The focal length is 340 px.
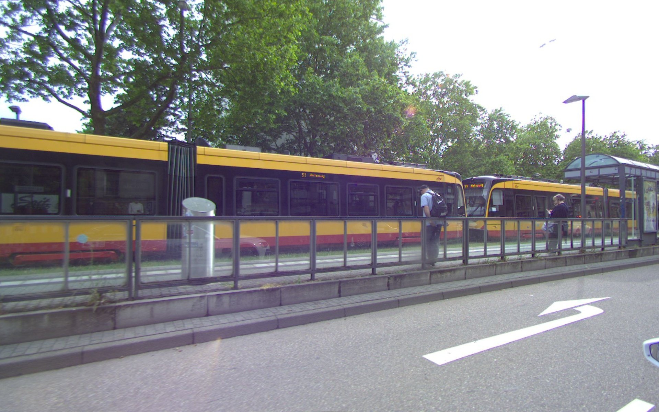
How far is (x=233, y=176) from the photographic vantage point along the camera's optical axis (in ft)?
34.2

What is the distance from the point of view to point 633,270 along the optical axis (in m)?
8.52

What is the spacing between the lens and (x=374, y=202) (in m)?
13.3

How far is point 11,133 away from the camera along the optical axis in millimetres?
7775

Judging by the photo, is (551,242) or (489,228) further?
(489,228)

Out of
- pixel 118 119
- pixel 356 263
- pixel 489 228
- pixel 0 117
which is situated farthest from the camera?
pixel 118 119

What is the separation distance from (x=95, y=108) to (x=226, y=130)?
11.4 metres

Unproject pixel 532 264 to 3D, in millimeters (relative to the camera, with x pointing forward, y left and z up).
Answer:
(8128, -4832, -1297)

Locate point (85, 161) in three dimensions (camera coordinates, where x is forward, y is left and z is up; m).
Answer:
(8.46, 6.17, 1.14)

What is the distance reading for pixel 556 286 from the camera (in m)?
6.53

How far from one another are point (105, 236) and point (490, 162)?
4388 cm

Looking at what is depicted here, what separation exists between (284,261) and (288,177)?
18.0 ft

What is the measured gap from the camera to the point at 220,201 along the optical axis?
12.0 m

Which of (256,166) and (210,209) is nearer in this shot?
(210,209)

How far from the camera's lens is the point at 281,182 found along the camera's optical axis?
11023 millimetres

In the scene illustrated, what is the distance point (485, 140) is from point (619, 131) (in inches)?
1397

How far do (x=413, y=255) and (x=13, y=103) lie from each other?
1380 centimetres

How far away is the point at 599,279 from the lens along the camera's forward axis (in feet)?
23.6

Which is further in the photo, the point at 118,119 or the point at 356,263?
the point at 118,119

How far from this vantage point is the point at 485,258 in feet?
23.7

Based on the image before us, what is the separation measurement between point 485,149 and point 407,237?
135ft

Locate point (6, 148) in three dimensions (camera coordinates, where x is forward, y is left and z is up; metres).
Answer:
(7.69, 7.42, 1.32)

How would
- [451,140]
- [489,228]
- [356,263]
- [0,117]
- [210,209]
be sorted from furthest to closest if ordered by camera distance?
[451,140] → [489,228] → [0,117] → [356,263] → [210,209]
